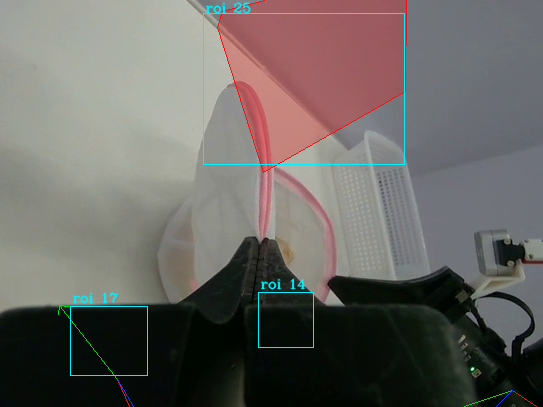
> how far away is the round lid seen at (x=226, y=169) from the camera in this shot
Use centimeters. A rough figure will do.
approx. 18cm
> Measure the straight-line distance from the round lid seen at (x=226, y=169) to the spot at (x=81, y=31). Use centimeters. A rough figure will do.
approx. 30cm
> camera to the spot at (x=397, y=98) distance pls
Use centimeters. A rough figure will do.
approx. 69cm
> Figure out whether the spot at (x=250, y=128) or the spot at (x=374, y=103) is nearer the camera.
the spot at (x=250, y=128)
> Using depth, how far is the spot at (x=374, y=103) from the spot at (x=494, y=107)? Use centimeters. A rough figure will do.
approx. 25cm
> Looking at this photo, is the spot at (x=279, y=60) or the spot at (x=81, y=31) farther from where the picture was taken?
the spot at (x=279, y=60)
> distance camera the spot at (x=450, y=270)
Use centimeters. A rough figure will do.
approx. 31cm
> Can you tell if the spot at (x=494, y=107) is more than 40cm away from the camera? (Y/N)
Y
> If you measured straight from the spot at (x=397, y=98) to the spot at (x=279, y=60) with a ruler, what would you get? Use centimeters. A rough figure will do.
approx. 26cm
